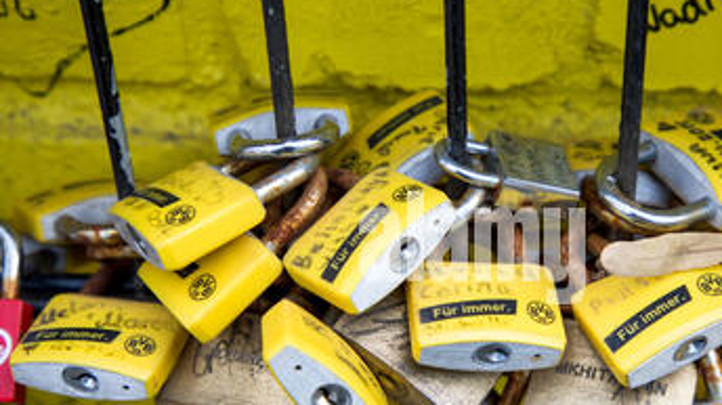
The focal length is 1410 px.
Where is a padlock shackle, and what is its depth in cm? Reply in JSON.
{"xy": [647, 212], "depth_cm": 41.6}
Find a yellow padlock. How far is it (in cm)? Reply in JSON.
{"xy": [202, 208], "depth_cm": 39.7}
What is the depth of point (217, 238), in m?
0.396
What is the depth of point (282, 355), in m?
0.377
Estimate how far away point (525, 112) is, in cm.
52.8
